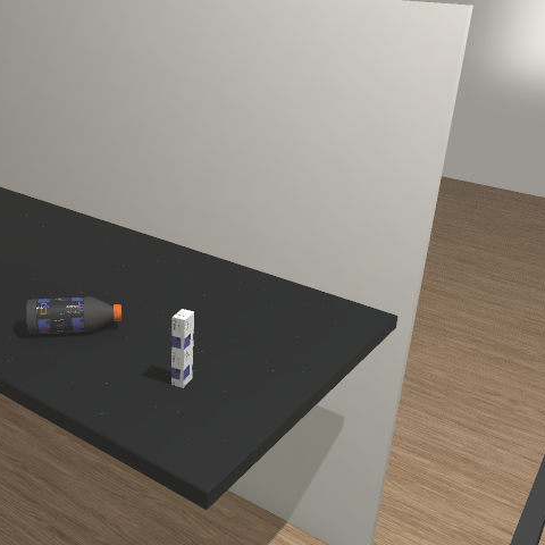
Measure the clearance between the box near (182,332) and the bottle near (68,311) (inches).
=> 6.8
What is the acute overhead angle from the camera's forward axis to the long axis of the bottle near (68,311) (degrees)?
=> 73
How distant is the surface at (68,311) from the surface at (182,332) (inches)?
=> 9.8
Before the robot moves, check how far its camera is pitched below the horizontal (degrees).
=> 23
